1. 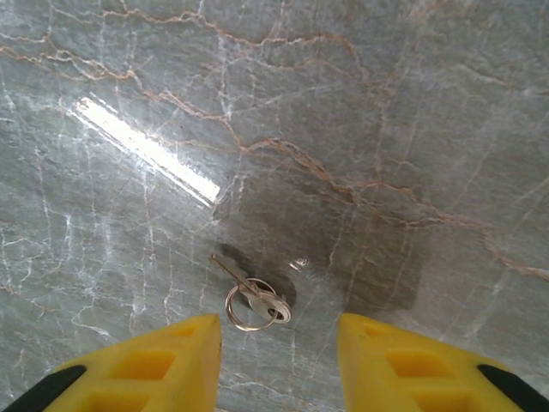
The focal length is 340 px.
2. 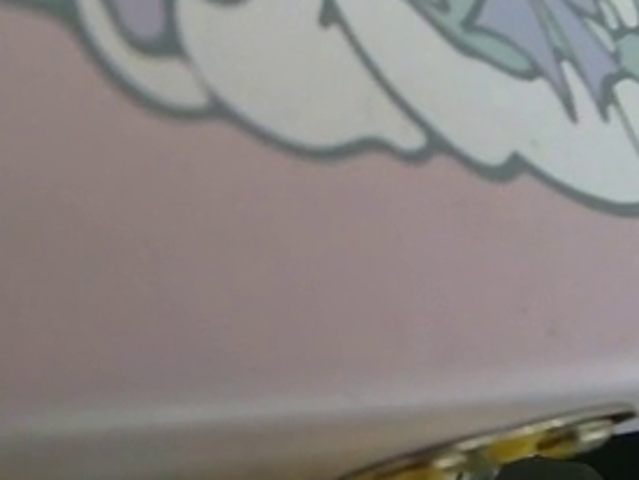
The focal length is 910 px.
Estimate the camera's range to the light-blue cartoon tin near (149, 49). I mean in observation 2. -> Maybe 5.2 cm.
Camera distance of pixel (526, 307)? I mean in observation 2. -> Pixel (526, 307) sits about 6.5 cm away.
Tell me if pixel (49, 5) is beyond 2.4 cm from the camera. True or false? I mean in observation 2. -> True
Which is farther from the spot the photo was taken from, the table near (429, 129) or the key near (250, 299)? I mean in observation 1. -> The key.
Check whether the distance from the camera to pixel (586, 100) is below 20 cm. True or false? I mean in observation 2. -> True
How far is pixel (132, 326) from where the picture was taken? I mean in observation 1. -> Somewhere near 11.7 cm.
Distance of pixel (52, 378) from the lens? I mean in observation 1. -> It's about 6.1 cm away.
